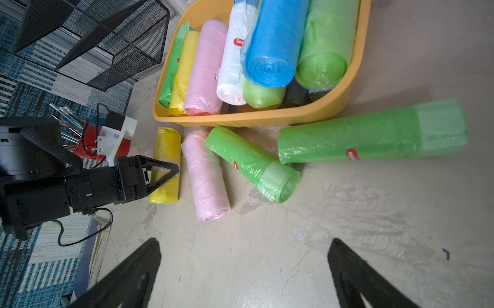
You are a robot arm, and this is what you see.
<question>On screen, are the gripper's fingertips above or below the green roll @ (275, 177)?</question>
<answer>In the photo, the gripper's fingertips are below the green roll @ (275, 177).</answer>
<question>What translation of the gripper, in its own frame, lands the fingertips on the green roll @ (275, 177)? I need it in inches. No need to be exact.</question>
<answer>In the gripper's own frame, the offset from the fingertips to the green roll @ (275, 177) is 1 inch to the right, 1 inch down and 4 inches forward.</answer>
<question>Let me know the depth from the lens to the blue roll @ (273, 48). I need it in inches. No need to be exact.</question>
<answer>Estimated at 6 inches.</answer>
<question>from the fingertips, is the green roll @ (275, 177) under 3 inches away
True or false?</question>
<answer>false</answer>
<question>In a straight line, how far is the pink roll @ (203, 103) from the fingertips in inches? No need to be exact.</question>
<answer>Distance is 8 inches.</answer>
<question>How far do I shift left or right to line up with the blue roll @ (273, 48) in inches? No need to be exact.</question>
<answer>That's 1 inch to the right.</answer>
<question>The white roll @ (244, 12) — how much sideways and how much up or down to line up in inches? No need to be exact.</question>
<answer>Move 0 inches to the left and 6 inches up.</answer>
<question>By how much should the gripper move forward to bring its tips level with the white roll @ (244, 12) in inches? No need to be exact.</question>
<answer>9 inches in the pointing direction.</answer>
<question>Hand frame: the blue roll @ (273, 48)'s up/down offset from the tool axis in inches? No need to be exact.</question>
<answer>Should be 4 inches up.</answer>
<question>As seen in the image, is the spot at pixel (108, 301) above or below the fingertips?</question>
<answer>In the image, the spot at pixel (108, 301) is below the fingertips.</answer>
